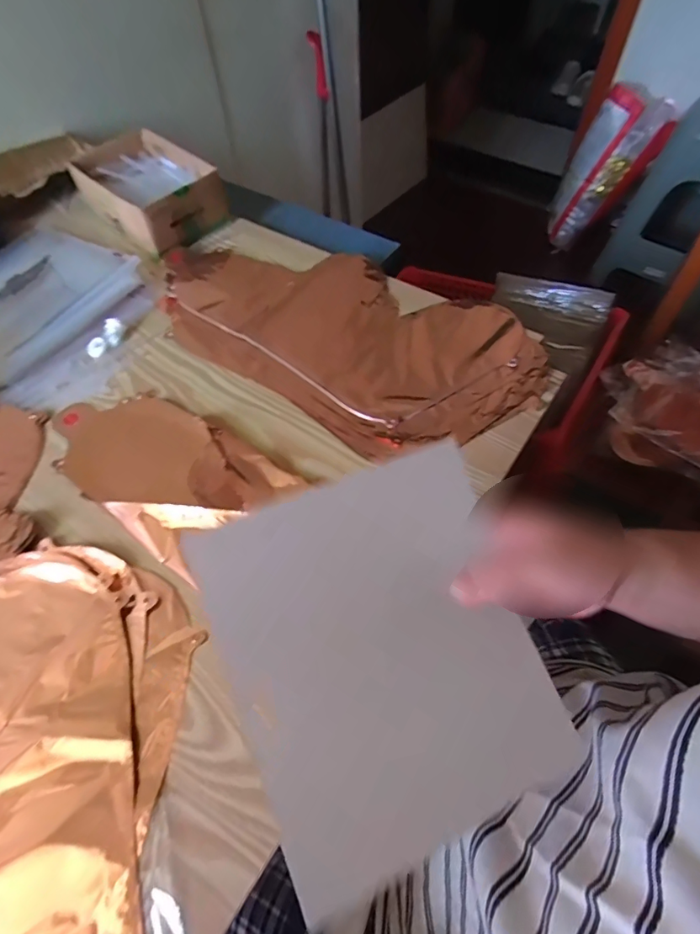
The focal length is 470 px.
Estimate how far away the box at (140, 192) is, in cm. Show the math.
Endpoints: (115, 137), (192, 243)
Actual size ~ 18.3 cm
Size in pixels = sqrt((192 - 115)**2 + (243 - 137)**2) = 131 px
Depth = focal length * actual size / size in pixels = 470 * 18.3 / 131 = 65.7 cm
